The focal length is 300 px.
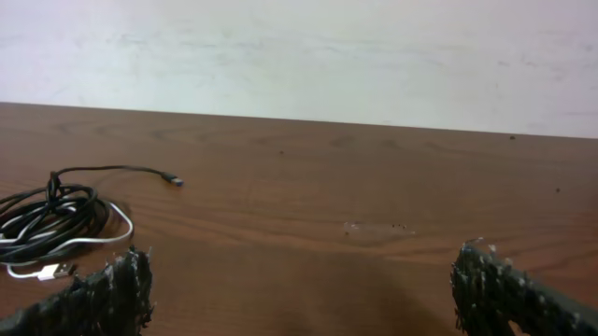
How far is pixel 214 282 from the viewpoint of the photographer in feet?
0.928

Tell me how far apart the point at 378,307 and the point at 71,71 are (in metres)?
0.714

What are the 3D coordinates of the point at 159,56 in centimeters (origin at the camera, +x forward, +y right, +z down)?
(57.6, -26.2, -21.1)

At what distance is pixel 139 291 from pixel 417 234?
12.52 inches

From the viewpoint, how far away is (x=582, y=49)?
50.3cm

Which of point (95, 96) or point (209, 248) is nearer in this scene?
point (209, 248)

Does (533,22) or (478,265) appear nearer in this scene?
(478,265)

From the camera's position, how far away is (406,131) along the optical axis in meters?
0.581

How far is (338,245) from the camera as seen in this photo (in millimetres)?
327

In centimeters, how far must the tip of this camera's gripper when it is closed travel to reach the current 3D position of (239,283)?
21.0

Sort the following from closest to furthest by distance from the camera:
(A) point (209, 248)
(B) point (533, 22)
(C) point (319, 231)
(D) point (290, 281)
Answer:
(D) point (290, 281), (A) point (209, 248), (C) point (319, 231), (B) point (533, 22)

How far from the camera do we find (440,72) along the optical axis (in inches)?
21.26

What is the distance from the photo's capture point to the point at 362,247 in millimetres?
326

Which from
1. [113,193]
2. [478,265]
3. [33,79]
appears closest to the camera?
[478,265]

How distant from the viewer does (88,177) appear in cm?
42.5

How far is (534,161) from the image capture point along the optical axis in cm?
49.4

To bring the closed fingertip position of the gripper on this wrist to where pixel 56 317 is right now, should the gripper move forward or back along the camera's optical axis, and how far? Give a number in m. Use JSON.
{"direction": "back", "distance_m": 0.036}

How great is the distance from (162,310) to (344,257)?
0.578ft

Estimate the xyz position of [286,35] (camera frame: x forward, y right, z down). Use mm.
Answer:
(534, -17, -231)

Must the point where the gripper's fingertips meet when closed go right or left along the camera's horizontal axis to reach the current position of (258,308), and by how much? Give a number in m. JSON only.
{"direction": "left", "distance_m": 0.033}

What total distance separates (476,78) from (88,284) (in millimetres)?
626

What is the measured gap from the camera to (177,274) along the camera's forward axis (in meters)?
0.289

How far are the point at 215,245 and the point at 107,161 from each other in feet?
0.872

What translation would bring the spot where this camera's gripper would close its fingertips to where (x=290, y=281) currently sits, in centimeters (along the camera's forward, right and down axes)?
(19.1, -0.6, 7.4)

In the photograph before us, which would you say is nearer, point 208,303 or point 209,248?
point 208,303

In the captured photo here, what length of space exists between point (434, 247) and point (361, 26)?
381 mm

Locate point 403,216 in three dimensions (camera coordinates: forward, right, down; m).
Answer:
(0.371, 0.131, 0.061)
